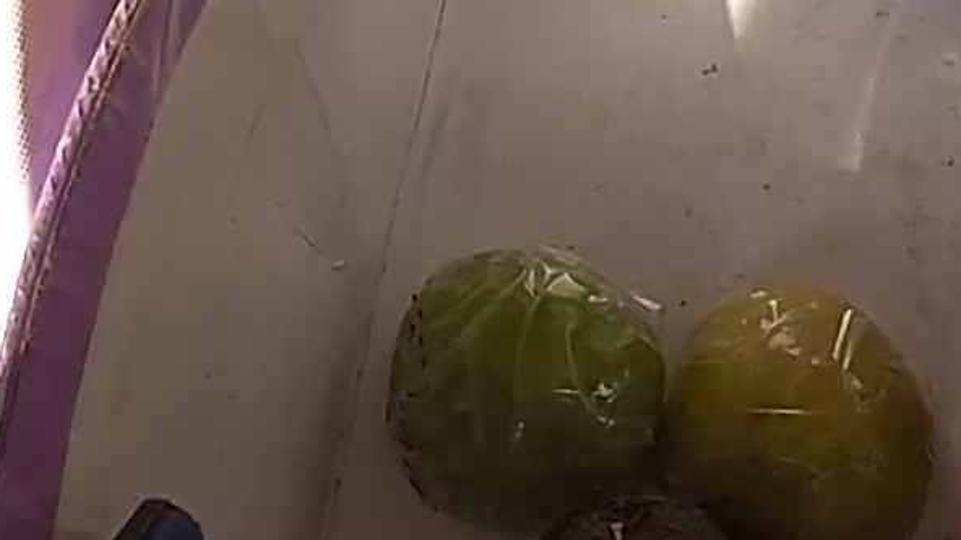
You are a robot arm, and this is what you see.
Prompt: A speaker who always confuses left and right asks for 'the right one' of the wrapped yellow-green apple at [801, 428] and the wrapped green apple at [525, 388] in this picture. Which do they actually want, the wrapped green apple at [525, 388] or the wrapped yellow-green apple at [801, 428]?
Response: the wrapped green apple

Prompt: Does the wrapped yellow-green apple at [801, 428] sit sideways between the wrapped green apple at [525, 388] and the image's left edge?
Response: no

